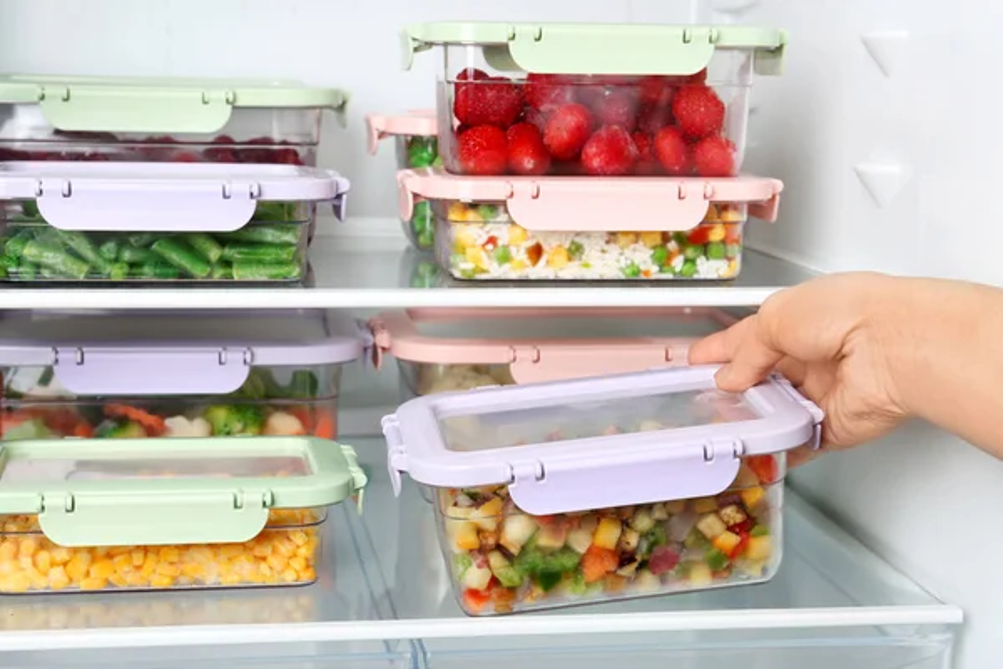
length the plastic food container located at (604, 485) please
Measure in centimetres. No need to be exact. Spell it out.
Twenty-one centimetres

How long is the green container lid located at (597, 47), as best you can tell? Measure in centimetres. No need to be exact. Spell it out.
Nineteen centimetres

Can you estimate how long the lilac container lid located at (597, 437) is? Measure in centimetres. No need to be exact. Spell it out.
Twenty-one centimetres

